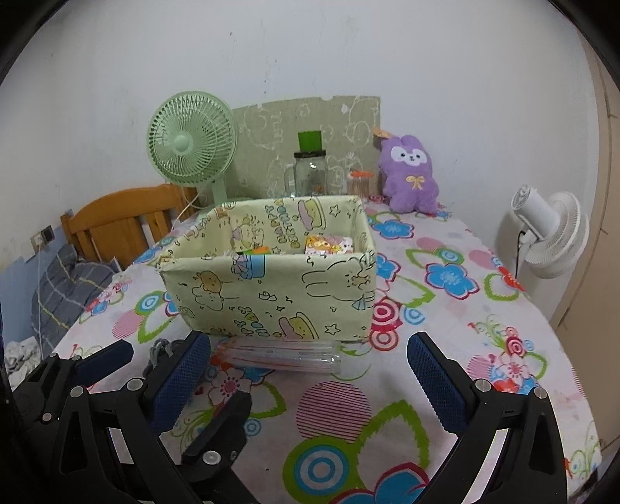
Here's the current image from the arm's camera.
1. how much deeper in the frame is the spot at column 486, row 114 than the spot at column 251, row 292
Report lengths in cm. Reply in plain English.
Around 25.2cm deeper.
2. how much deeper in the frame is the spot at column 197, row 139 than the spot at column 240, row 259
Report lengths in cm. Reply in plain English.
Around 21.1cm deeper.
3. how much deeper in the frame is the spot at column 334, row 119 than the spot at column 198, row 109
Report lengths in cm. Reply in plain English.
Around 18.4cm deeper.
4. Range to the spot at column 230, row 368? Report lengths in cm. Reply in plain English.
It's roughly 20.3cm from the lens.
